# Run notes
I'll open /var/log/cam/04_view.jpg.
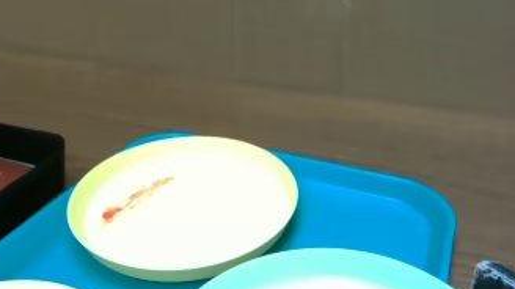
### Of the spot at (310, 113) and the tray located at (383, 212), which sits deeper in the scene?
The spot at (310, 113).

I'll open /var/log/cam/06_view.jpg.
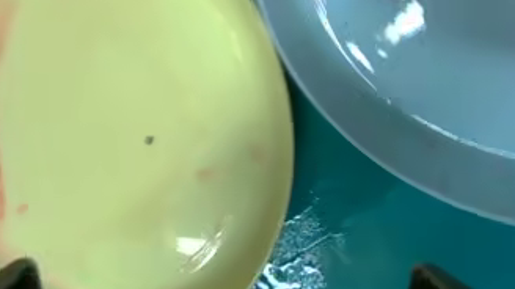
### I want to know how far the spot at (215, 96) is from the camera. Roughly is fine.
18 cm.

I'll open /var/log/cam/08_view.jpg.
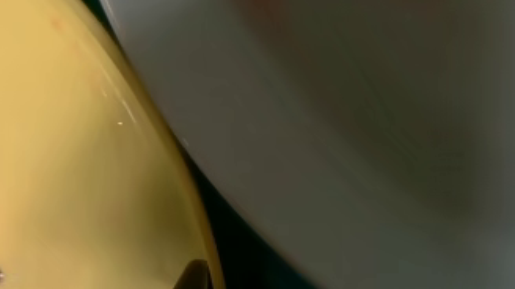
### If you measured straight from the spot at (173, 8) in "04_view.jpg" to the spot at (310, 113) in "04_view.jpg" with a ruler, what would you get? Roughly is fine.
25 cm.

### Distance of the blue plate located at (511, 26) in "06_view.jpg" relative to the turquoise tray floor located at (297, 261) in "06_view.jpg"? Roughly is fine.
11 cm.

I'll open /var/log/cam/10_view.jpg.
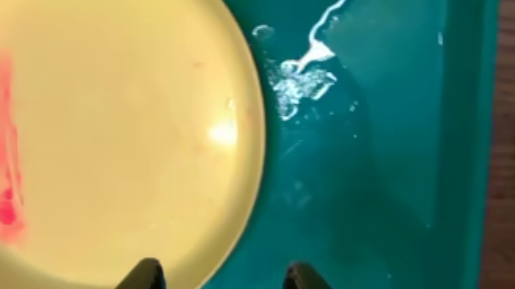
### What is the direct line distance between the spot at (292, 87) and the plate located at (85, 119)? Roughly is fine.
10 cm.

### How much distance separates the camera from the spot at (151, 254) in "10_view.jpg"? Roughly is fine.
24 cm.

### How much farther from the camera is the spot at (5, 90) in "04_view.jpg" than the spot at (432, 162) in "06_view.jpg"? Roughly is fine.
52 cm.

